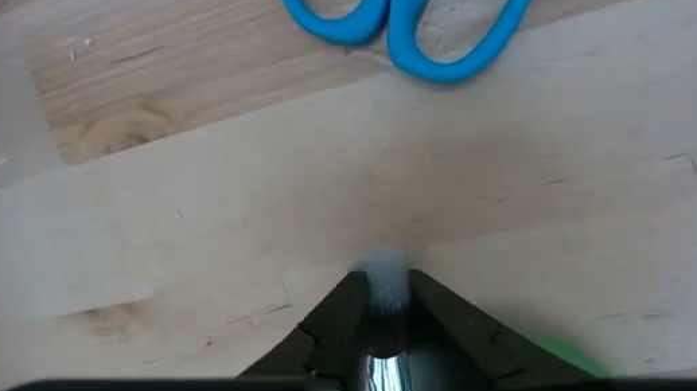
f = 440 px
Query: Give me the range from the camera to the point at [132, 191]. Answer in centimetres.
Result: 12 cm
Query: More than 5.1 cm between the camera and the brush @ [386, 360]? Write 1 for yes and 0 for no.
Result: 1
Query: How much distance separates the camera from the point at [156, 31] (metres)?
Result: 0.11 m
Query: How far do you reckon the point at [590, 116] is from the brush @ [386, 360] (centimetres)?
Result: 7 cm
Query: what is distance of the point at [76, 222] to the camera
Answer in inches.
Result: 5 in
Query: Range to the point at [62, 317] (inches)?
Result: 6 in
